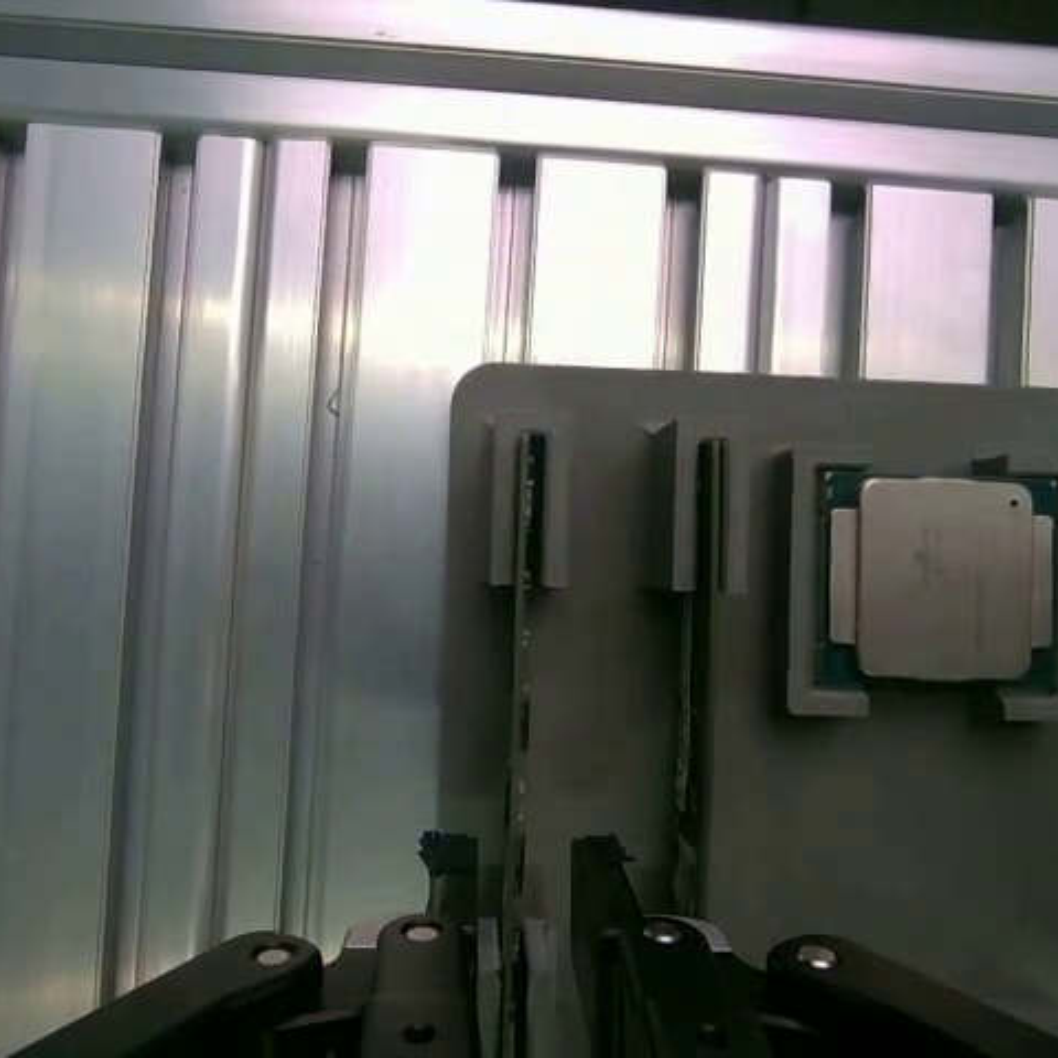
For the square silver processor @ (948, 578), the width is 4.0 cm.
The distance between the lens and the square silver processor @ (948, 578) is 18.2 cm.
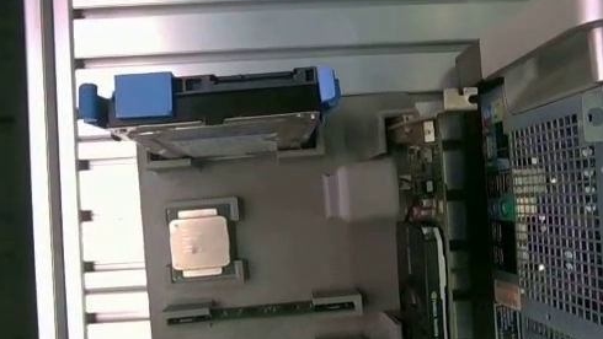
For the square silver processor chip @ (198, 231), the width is 4.3 cm.
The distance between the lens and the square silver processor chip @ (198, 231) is 35.6 cm.
